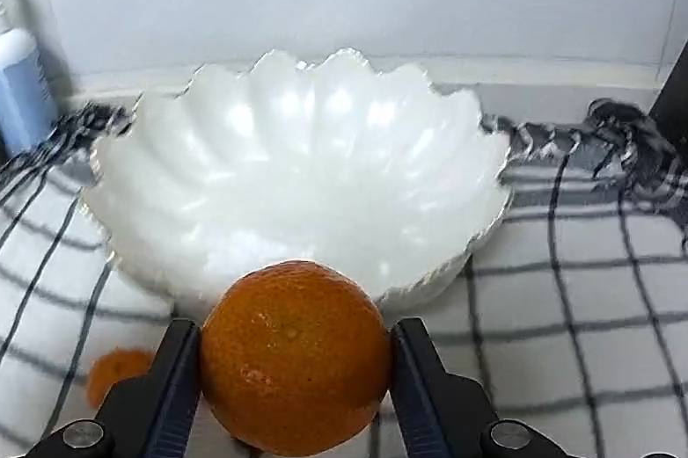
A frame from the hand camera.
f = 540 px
Can you tell whether the orange at pixel (294, 352) is broader than 2 centimeters? (yes/no)
Answer:
yes
Which is farther from the spot the photo was taken from, the checked cloth or the orange at pixel (294, 352)?
Answer:
The checked cloth, I'd say.
